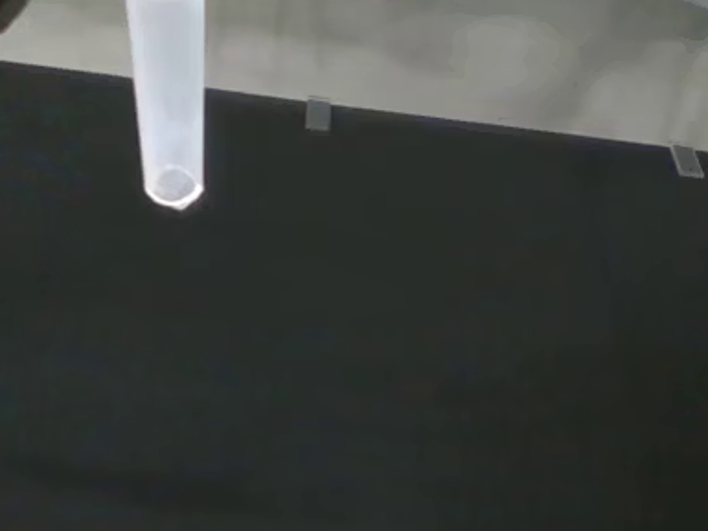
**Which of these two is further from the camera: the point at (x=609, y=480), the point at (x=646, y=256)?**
The point at (x=646, y=256) is more distant.

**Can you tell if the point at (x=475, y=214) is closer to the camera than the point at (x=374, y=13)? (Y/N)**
Y.

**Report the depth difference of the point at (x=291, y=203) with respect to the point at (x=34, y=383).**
It's 0.161 m deeper.

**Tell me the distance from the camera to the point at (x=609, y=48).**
The camera is 1.133 m from the point at (x=609, y=48).

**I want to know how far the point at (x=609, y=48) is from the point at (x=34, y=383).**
Estimated: 0.765 m.

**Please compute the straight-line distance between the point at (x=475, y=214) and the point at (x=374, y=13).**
It comes to 0.415 m.

